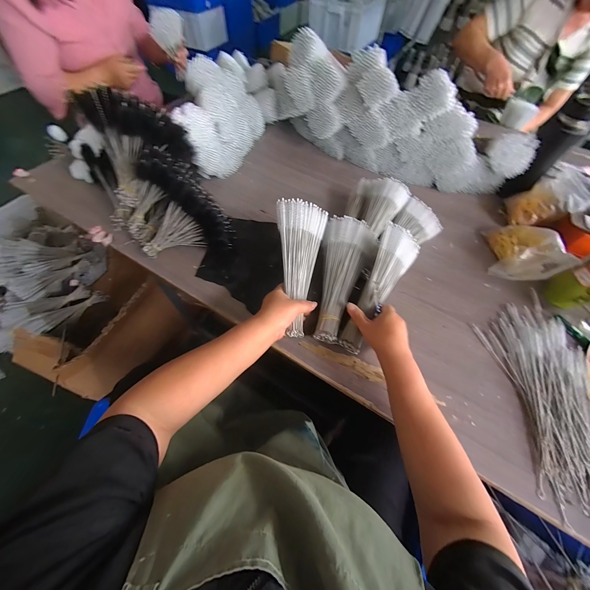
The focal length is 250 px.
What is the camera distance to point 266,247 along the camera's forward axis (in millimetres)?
606

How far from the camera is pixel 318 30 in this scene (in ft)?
5.603

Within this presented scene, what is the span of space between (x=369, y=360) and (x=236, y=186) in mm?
583

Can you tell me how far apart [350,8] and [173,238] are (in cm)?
201.1

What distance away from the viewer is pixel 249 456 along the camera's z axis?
0.273 metres

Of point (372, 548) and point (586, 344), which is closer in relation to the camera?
point (372, 548)

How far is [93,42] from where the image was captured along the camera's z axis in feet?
2.662

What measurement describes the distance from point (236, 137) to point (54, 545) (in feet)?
2.694

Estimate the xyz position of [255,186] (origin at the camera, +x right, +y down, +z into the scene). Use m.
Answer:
(-0.113, -0.314, 0.715)

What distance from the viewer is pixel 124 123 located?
44.6 centimetres

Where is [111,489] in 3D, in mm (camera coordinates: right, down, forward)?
(-157, 167, 213)

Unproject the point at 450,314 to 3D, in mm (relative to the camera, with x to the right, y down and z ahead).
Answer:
(326, 41, 519)

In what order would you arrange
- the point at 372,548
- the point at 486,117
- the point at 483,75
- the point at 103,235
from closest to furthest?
the point at 372,548 < the point at 103,235 < the point at 483,75 < the point at 486,117

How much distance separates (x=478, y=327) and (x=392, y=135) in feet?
1.763

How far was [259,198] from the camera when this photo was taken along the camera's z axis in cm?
69.6

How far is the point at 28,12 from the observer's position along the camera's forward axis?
0.694 metres

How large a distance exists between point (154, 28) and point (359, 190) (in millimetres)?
933

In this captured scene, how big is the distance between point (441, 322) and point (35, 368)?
1135 mm

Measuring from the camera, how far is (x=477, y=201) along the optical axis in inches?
28.14

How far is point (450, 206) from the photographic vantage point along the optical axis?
28.37 inches

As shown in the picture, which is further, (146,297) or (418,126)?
(146,297)

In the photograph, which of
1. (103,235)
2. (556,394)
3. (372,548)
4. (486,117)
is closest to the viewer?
(372,548)

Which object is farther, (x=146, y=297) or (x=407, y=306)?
(x=146, y=297)
